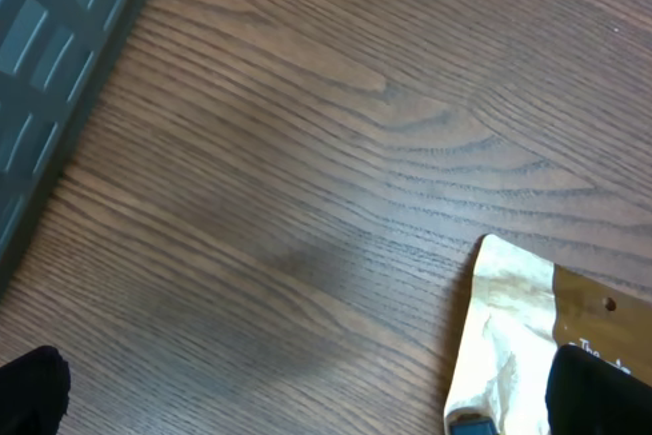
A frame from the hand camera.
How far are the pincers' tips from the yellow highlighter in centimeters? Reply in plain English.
Around 16.2 centimetres, I'd say.
